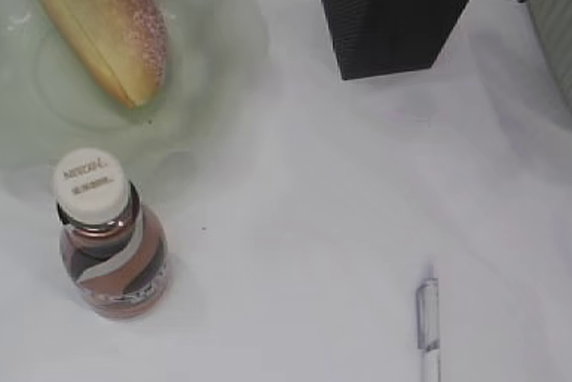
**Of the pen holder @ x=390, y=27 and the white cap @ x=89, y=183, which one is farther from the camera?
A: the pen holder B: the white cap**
A

